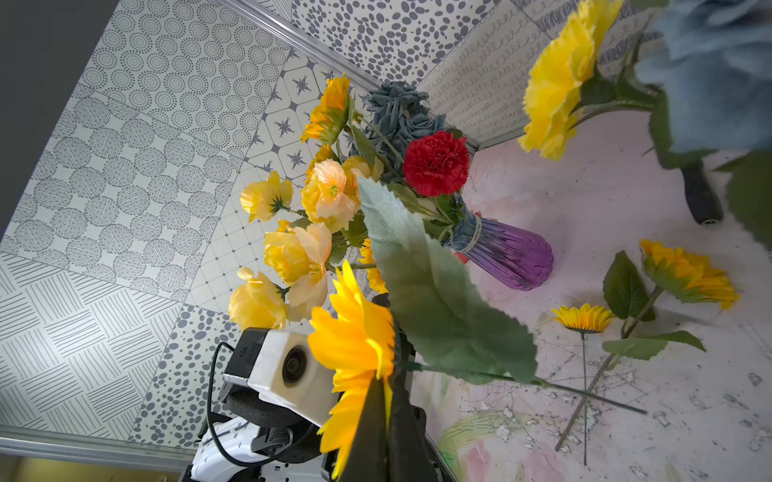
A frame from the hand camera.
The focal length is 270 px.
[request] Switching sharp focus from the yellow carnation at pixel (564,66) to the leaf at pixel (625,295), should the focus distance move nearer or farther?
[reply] farther
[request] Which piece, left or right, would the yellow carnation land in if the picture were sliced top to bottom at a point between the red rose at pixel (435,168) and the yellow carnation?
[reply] right
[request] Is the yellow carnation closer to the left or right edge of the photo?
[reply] right
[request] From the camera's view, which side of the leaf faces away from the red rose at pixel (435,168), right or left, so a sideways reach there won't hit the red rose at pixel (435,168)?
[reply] right
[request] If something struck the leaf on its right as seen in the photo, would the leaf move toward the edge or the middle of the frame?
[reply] the middle
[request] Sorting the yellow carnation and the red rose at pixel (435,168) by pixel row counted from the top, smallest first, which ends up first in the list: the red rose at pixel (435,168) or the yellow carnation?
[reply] the yellow carnation
